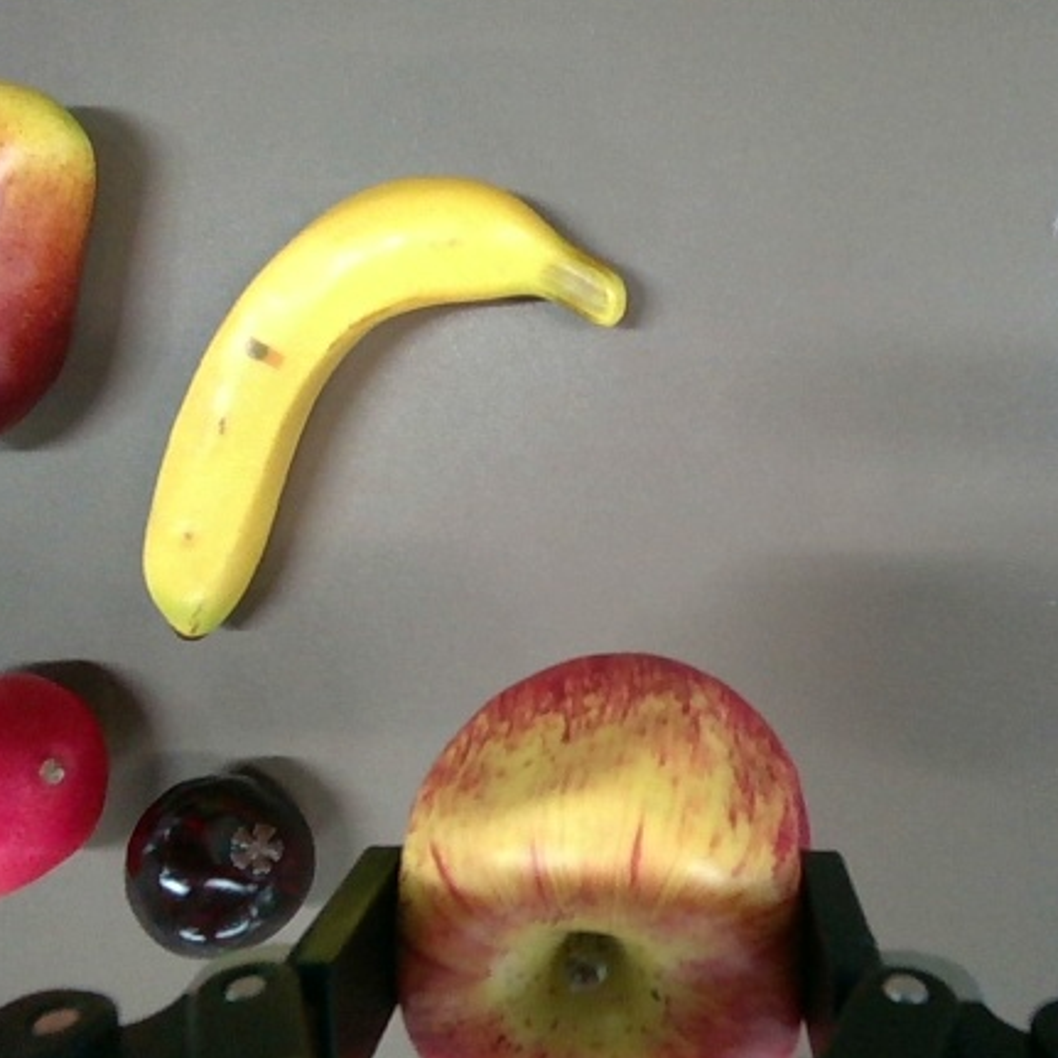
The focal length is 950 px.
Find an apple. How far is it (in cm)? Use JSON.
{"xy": [607, 840], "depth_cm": 13.1}
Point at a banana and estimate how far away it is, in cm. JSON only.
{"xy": [425, 239], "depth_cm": 28.1}
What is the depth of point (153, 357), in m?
0.328
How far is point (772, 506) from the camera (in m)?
0.322
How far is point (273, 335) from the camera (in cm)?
28.5
